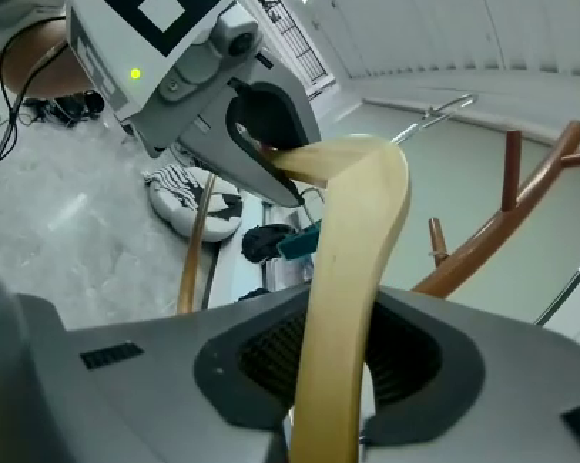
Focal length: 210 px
Between point <208, 257> and point <171, 126>, which is further from where the shot was taken? Use a full sentence.
As for point <171, 126> and point <208, 257>, the farther away is point <208, 257>.
What's the camera depth reading for point <452, 60>? Use a full sentence.
The photo places point <452, 60> at a depth of 3.8 feet.
Tell me the distance between the camera and point <288, 227>. Use a full sentence.
The camera's distance to point <288, 227> comes out to 6.7 feet.
